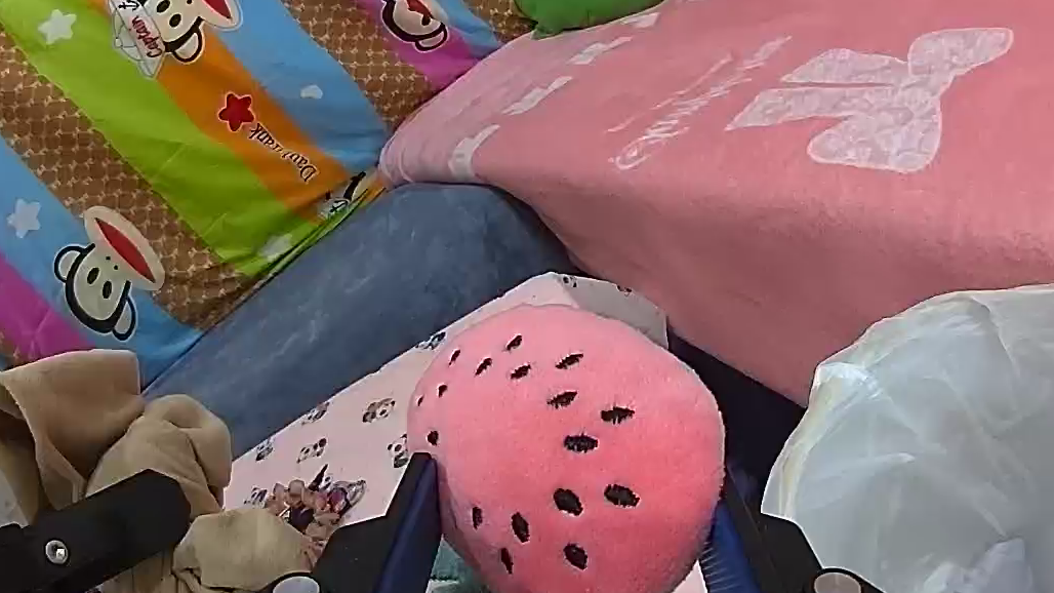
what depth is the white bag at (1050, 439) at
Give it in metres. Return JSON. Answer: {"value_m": 0.321}
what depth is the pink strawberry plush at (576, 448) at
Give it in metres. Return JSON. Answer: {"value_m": 0.102}
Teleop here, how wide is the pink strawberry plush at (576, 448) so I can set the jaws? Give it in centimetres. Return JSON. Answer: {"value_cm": 5.3}
